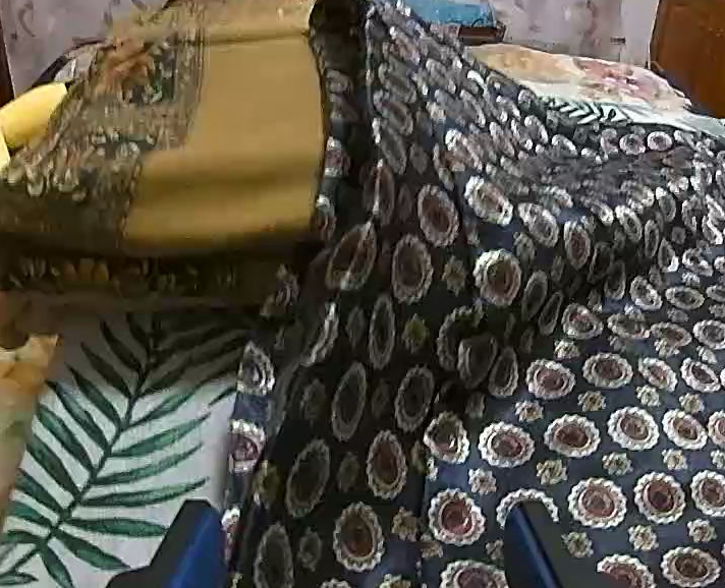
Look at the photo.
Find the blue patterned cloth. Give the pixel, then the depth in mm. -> 679,412, 176 millimeters
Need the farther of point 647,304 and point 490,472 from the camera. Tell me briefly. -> Seen from the camera, of point 647,304 and point 490,472 the further one is point 647,304.
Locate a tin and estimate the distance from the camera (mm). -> I don't see the tin anywhere in the frame.
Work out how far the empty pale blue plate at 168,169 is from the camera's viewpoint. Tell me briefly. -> This photo doesn't show any empty pale blue plate.
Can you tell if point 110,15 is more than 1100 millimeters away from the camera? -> Yes
